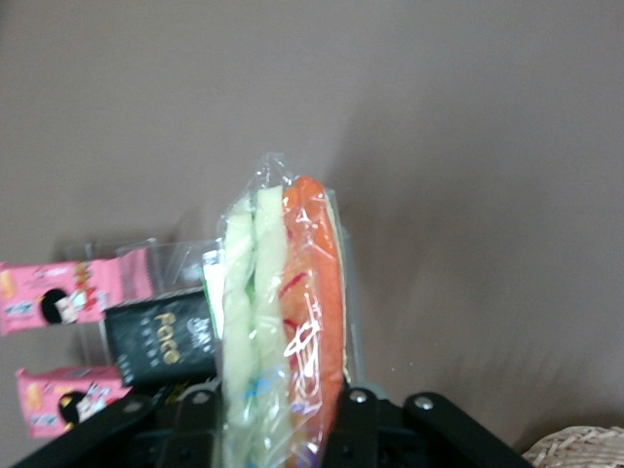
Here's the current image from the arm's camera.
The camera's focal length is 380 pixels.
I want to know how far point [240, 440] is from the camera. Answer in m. 0.116
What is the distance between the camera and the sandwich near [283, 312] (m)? 0.128
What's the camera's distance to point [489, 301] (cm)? 34.5
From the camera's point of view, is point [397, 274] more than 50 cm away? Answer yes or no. no
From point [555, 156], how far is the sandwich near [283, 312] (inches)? 12.4
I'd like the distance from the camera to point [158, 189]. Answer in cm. 34.7
